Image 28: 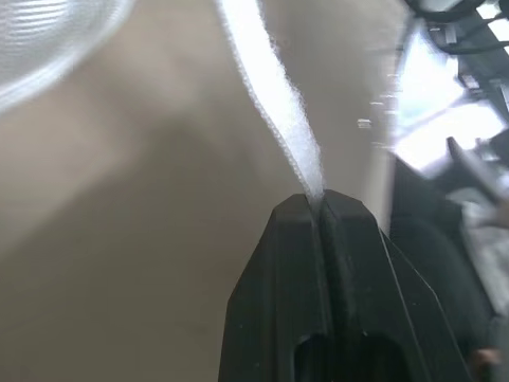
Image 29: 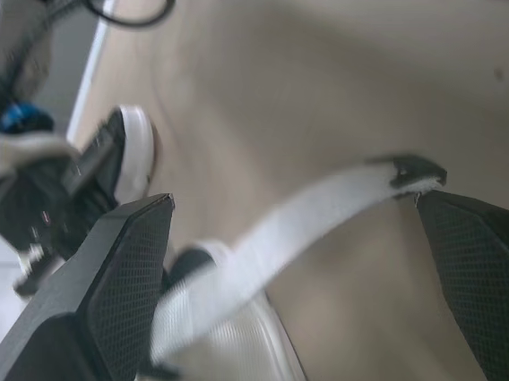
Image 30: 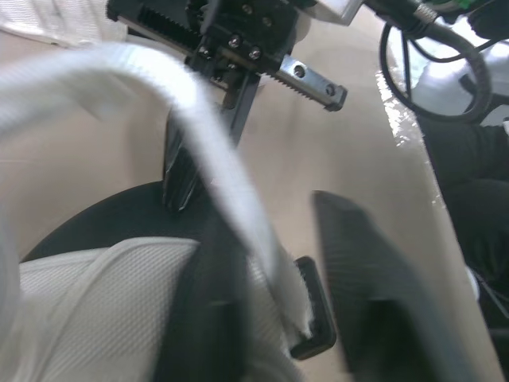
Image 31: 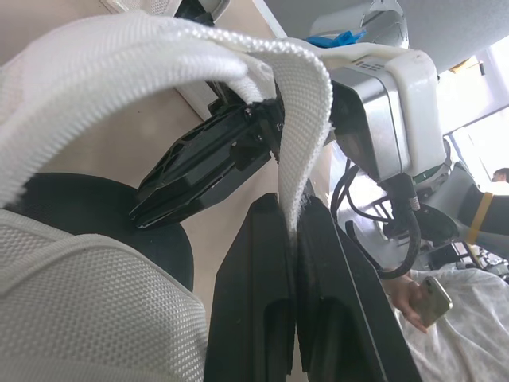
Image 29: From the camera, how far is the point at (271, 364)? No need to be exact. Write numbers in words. thirteen centimetres
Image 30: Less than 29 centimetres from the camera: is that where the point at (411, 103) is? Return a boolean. true
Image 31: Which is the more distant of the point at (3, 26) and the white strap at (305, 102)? the point at (3, 26)
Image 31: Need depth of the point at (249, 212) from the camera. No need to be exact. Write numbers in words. eight centimetres
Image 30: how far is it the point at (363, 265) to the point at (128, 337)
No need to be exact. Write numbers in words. six centimetres
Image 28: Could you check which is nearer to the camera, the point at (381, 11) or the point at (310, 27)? the point at (310, 27)
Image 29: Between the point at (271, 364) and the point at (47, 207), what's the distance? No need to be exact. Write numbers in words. fourteen centimetres
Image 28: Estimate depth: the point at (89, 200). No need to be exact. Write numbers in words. ten centimetres
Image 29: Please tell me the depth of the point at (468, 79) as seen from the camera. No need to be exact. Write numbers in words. ten centimetres
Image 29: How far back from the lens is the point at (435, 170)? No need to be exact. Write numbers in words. ten centimetres
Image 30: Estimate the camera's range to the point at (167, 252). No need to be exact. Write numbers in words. nine centimetres
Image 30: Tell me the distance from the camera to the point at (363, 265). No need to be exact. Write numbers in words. six centimetres
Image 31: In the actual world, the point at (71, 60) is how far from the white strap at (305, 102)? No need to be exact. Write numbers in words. five centimetres
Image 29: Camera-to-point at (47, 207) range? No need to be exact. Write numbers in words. nineteen centimetres
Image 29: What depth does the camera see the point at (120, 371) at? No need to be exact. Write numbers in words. seven centimetres
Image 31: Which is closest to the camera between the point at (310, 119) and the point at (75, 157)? the point at (310, 119)
